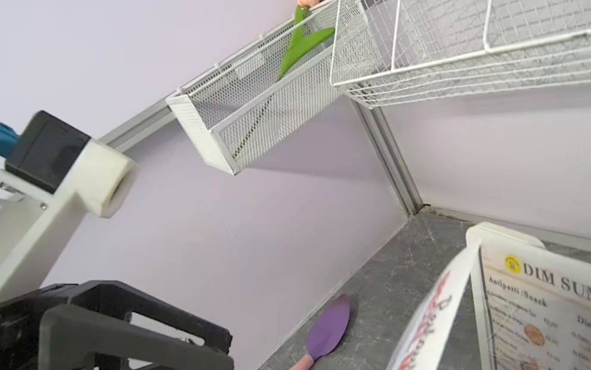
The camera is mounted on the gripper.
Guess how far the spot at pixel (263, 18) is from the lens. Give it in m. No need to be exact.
0.67m
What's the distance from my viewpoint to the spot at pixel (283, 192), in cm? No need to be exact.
69cm
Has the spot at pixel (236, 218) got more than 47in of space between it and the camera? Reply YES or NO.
NO
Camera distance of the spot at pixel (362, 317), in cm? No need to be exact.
59cm
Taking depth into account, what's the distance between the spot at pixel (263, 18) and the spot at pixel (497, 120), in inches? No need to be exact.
15in
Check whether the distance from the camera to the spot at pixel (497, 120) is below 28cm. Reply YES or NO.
NO
